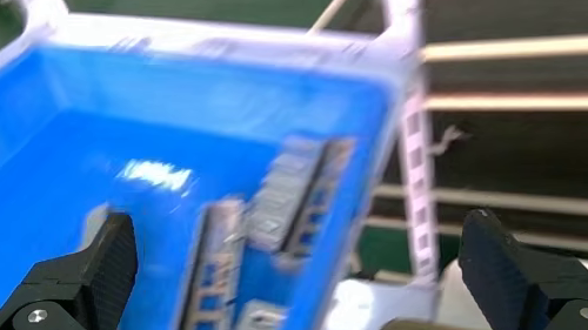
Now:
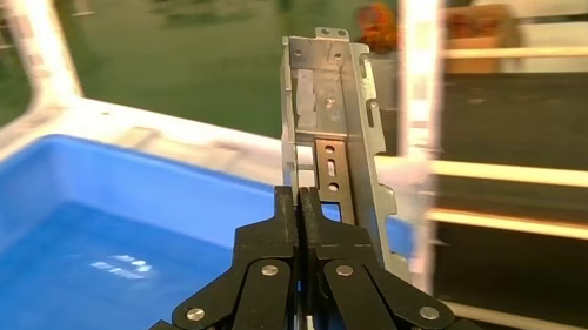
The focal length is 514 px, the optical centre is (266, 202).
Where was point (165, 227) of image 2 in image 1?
[156, 121]
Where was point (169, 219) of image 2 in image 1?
[159, 112]
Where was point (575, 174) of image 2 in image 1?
out of view
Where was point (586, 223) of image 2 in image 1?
out of view
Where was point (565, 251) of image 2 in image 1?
out of view
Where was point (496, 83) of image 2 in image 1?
out of view
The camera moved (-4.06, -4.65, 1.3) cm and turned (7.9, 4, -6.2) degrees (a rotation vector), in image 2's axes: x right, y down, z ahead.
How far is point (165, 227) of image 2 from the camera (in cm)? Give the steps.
Same point in image 1: (156, 121)
Lens distortion: small
Corrected for the turn = (156, 121) rotated by (-7.9, -4, 6.2) degrees = (125, 178)
Disparity in y = 178 - 227 = -49 px
Pixels from centre = 178 - 202 = -24 px
Depth = (focal length × move down - pixels from centre × move ahead) / disparity = (514 × (-4.65) - (-24) × 1.3) / (-49) = (-2390.1 - (-31.2)) / (-49) = -2358.9 / (-49) = 48.1 cm
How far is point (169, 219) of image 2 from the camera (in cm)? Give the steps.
Same point in image 1: (159, 112)
Lens distortion: small
Corrected for the turn = (159, 112) rotated by (-7.9, -4, 6.2) degrees = (130, 170)
Disparity in y = 170 - 219 = -49 px
Pixels from centre = 170 - 202 = -32 px
Depth = (focal length × move down - pixels from centre × move ahead) / disparity = (514 × (-4.65) - (-32) × 1.3) / (-49) = (-2390.1 - (-41.6)) / (-49) = -2348.5 / (-49) = 47.9 cm
